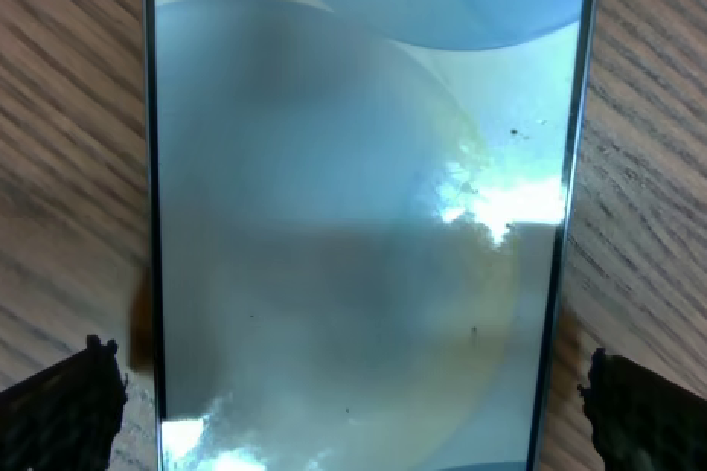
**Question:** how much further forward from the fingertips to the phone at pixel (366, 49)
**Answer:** It's 1.5 centimeters.

